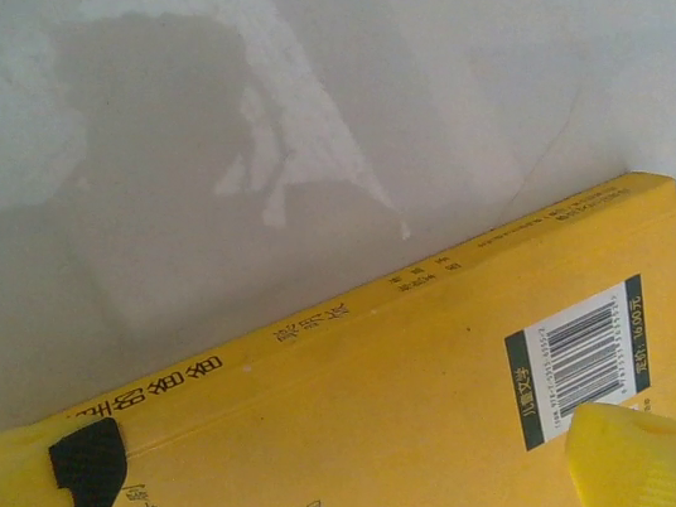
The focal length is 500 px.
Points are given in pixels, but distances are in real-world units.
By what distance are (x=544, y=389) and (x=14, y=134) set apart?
12.2 centimetres

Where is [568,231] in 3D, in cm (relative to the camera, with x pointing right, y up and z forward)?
(5.0, 0.5, 10.9)

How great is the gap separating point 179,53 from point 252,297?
0.048 meters

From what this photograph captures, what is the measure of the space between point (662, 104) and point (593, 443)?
8.6cm

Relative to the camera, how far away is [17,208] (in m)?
0.084

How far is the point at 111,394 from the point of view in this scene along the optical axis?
9.8cm

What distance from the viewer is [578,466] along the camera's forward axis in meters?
0.090

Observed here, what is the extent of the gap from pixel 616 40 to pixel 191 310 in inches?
4.35

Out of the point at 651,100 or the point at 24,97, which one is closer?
the point at 24,97

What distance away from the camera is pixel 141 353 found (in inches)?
3.93

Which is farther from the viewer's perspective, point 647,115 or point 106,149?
point 647,115

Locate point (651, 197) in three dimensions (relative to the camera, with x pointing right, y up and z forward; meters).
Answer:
(0.072, 0.013, 0.113)

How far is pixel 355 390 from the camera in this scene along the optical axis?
0.104 m

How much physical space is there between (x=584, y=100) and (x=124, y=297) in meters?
0.108

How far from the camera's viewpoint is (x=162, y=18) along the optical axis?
0.082m

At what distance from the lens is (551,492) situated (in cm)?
13.1

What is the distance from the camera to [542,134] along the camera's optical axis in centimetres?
11.2

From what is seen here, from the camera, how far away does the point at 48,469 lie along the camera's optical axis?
74mm

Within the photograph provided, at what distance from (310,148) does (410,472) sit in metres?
0.076

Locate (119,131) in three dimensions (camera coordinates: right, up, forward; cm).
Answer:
(-3.8, 2.1, 8.5)

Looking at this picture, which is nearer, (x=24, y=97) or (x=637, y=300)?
(x=24, y=97)
